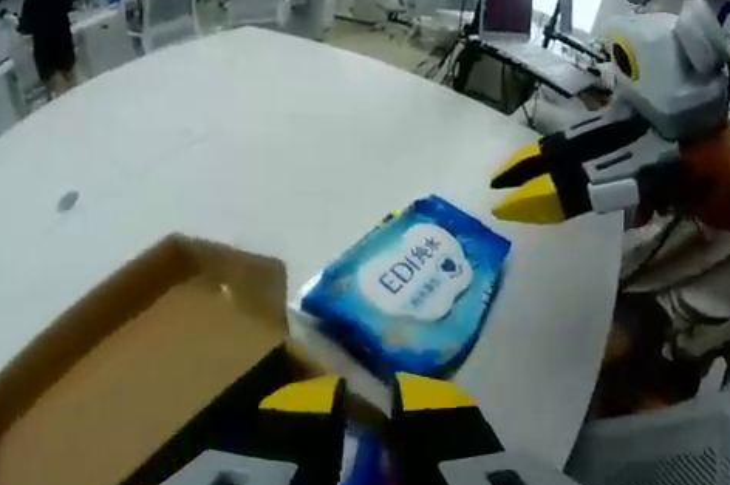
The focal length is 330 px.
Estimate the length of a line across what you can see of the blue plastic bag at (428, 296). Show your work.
True size: about 12.1 cm
Opposite edges: (362, 241), (476, 336)
Size in the image = sqrt((476 - 362)^2 + (336 - 241)^2) = 148 px
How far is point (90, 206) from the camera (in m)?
0.300
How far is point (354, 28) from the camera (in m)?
3.812
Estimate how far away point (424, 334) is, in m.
0.226
